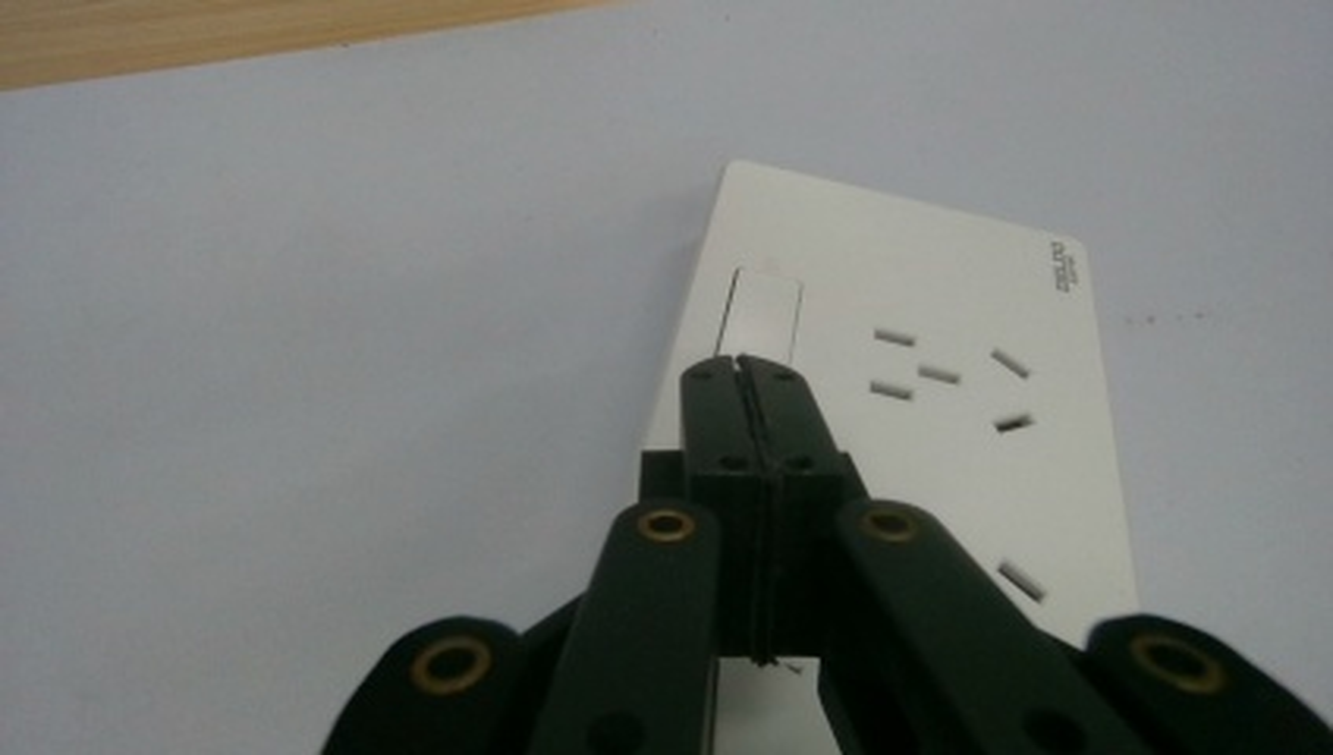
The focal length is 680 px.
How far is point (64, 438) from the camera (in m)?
0.132
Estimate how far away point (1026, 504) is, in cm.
11.7
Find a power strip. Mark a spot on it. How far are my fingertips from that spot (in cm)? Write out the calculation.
Where the fingertips would meet: pixel (729, 416), depth ≈ 11.2 cm
Power strip: pixel (919, 300), depth ≈ 13.9 cm
Ahead = object depth - fingertip depth = 13.9 - 11.2 = 2.7 cm
Right of the fingertips ≈ 4.1 cm
Down from the fingertips ≈ -2.2 cm
Total distance = sqrt(ahead^2 + right^2 + down^2) = sqrt(2.7^2 + 4.1^2 + (-2.2)^2) = 5.4 cm
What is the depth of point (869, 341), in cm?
13.2
